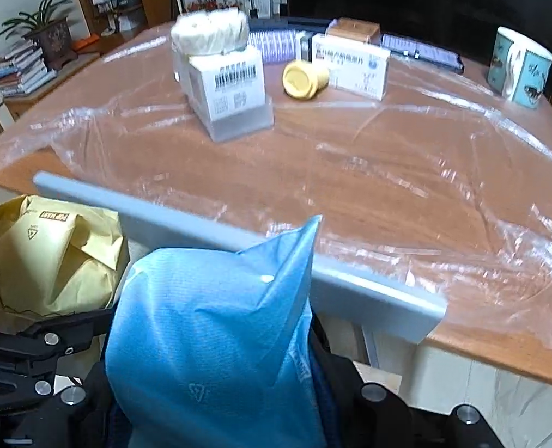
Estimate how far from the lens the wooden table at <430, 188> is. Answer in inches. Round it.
9 in.
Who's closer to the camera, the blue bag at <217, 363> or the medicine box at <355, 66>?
The blue bag.
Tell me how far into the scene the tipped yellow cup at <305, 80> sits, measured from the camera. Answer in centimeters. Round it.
29 cm.
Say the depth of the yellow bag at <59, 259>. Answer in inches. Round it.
5 in.
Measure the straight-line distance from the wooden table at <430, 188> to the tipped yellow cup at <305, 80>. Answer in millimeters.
146 mm.
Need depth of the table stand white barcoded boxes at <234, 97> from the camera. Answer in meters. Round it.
0.23 m.
